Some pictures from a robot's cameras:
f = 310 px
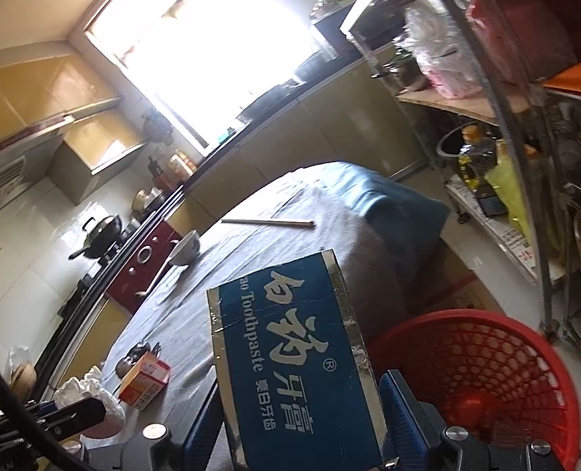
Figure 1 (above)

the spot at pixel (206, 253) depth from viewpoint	30.9 inches.
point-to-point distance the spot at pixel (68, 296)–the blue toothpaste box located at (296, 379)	69.1 inches.
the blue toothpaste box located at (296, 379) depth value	3.8 inches.
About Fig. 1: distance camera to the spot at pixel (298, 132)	63.5 inches.
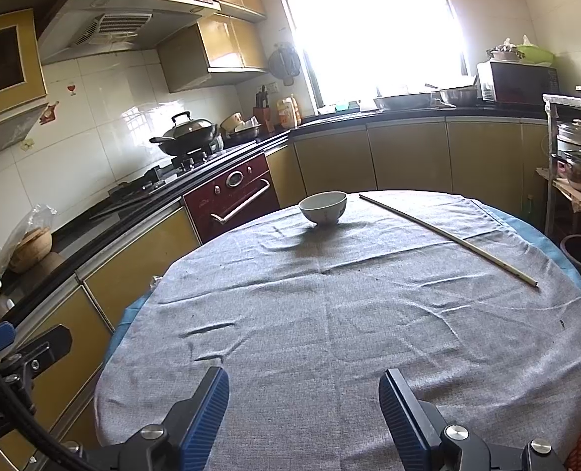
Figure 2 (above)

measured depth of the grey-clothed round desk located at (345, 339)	14.5 inches.
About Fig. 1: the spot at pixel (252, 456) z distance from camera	3.1 inches.
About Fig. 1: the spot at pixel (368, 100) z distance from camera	58.2 inches.
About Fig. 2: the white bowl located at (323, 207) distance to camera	26.6 inches.
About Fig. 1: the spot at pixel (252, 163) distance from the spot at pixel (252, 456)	68.0 inches.
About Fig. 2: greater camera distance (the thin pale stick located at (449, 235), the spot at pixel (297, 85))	The spot at pixel (297, 85).
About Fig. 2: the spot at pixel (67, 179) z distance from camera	41.0 inches.
